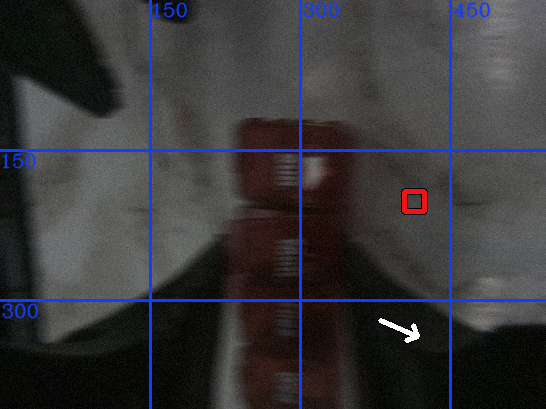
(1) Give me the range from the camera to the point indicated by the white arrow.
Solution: Approx. 71 millimeters.
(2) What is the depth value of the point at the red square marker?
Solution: Approx. 159 millimeters.
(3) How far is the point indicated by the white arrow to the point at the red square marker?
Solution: Approx. 95 millimeters.
